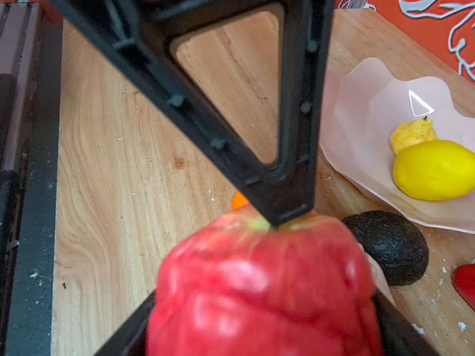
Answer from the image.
Question: If they were matching objects, which would take up fewer pixels in this wrist-camera shot, the lemon or the apple?
Answer: the lemon

Question: If the lemon and the apple swapped places, would the lemon look bigger to the camera afterward?
Answer: yes

Question: Of the two upright gridlines in a rule-of-thirds overlay, which one, right or left, is closer to the lemon?
Answer: right

Question: Judging by the camera image, is 'the gripper is not to the right of the lemon' true or false?
Answer: true

Question: Which way in the image should the small yellow fruit at column 413, row 135 be dragged so it ends up nearer the apple, left or right?
Answer: left

Question: On a mirror-reversed display of this view, which side of the small yellow fruit at column 413, row 135 would the apple show up on, right or left?
Answer: right

